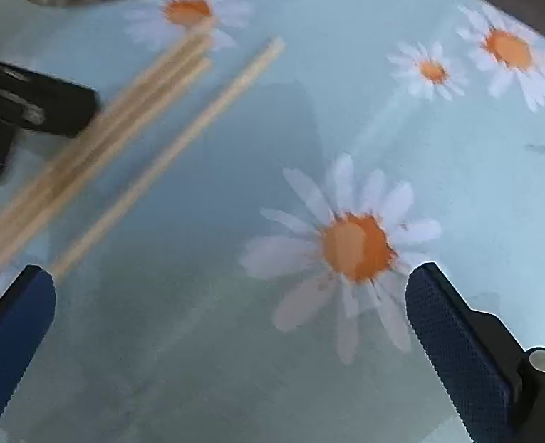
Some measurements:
depth from camera for the spot at pixel x=8, y=358
In centimetres, please. -> 8.0 cm
Is the spot at pixel x=172, y=223 further back in the scene than the spot at pixel x=543, y=358? Yes or no? -> yes
Let me know the depth of the spot at pixel x=52, y=152. In centimetres, please. -> 14.8 cm
Find the distance between the spot at pixel x=52, y=152 and the spot at pixel x=499, y=20. In centimetres, please. -> 22.5 cm
how about the spot at pixel x=518, y=231, is it farther than 9.7 cm from the camera
Yes or no? -> yes
camera to the spot at pixel x=499, y=20 distance pls
In centimetres, please. -> 19.4 cm
Give me the depth of the spot at pixel x=204, y=412. In centimetres, please. -> 11.5 cm
